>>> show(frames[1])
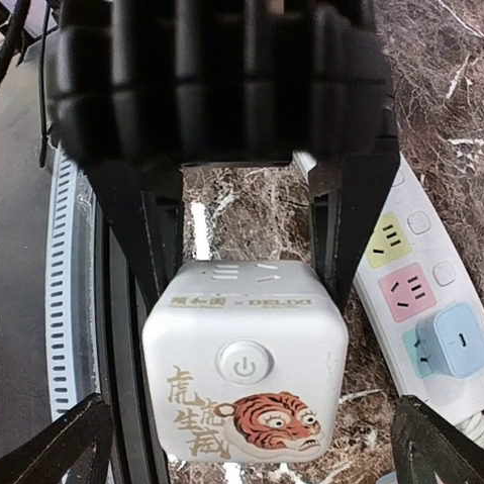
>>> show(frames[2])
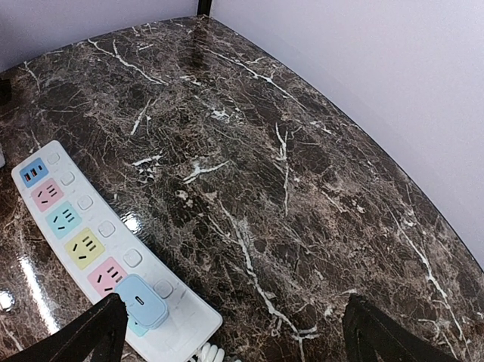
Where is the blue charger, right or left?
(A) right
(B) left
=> (B) left
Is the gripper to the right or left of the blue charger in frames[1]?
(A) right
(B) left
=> (B) left
